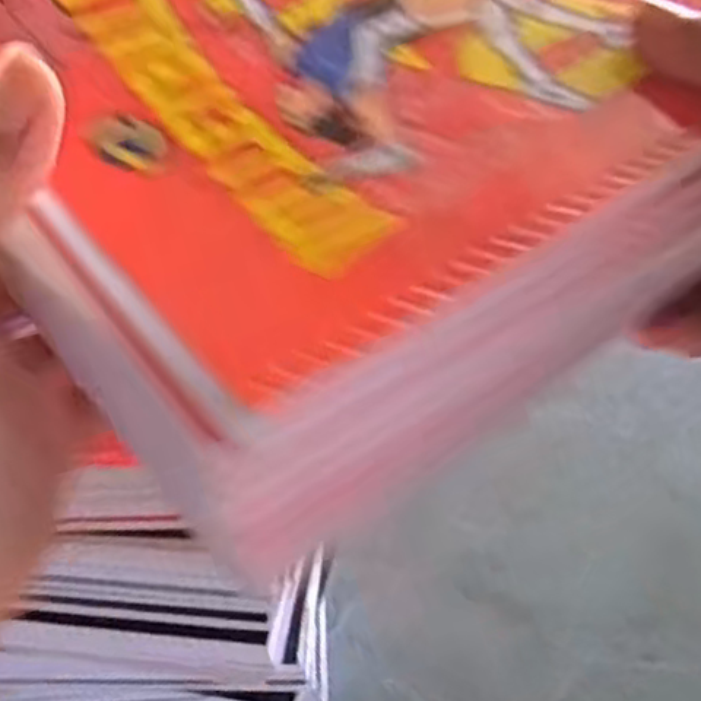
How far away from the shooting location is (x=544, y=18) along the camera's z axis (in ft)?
0.955

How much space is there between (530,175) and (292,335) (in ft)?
0.256

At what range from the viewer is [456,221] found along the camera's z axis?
0.775 feet

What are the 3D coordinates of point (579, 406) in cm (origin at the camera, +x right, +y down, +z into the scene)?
(16.8, 4.3, 74.5)

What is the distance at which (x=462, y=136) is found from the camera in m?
0.255

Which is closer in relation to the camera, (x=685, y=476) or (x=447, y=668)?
(x=447, y=668)

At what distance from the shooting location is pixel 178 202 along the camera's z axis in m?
0.223

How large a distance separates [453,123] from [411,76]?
0.059 ft

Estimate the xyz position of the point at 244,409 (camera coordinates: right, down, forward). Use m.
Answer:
(-0.020, 0.012, 0.196)

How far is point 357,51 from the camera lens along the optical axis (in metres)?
0.268

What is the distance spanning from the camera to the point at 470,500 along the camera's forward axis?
698mm

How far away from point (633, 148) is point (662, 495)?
473 mm

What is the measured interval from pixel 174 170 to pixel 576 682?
481mm

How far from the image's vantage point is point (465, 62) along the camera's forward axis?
0.898 feet

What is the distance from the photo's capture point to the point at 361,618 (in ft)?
2.128

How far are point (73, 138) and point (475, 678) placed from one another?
47.6 centimetres

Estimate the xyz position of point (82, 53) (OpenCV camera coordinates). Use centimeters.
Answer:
(-6.0, -6.5, 24.4)

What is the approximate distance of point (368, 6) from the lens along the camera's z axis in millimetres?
280

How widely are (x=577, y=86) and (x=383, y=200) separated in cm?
7.5
